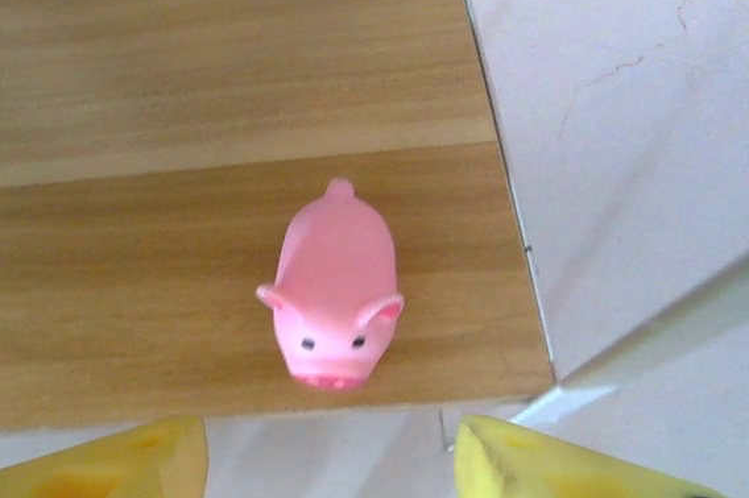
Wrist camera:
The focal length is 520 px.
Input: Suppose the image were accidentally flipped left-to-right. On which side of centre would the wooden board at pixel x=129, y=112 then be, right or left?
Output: right
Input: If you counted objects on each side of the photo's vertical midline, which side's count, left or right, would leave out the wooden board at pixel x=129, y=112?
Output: right
